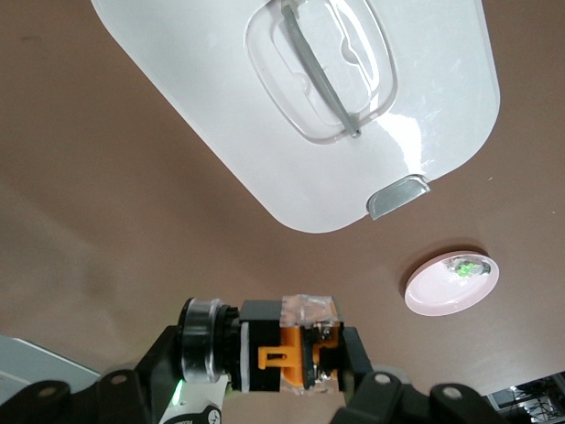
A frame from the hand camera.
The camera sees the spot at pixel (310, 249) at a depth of 622 mm.
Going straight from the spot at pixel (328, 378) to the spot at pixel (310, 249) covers 489 mm.
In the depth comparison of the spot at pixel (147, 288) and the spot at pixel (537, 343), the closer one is the spot at pixel (147, 288).
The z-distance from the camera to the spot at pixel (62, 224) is 541 mm.
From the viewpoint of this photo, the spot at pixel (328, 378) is 135 mm away.
